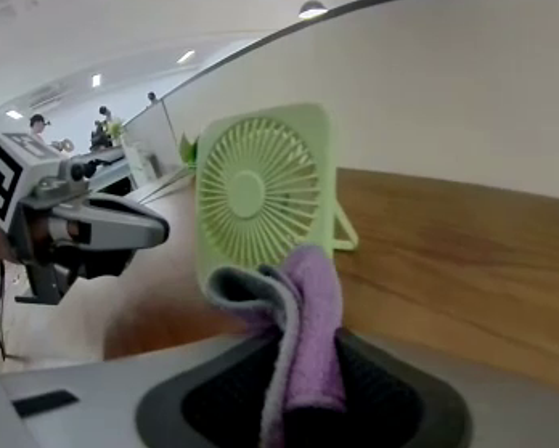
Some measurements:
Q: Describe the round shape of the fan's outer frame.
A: The fan's outer frame is not round; it is square with rounded corners.
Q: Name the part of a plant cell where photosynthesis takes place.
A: The chloroplast
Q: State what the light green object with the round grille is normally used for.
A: It is normally used to blow air to cool people down.
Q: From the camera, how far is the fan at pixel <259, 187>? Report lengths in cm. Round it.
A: 17 cm.
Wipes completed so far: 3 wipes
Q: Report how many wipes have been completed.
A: 3 wipes
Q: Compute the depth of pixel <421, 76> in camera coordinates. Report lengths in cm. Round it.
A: 24 cm.
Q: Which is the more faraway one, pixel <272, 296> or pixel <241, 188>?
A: Pixel <241, 188>.
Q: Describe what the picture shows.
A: A gripper holds a purple and grey cloth in front of a small light green fan on a wooden table, with another robotic gripper at the left and people in the background.
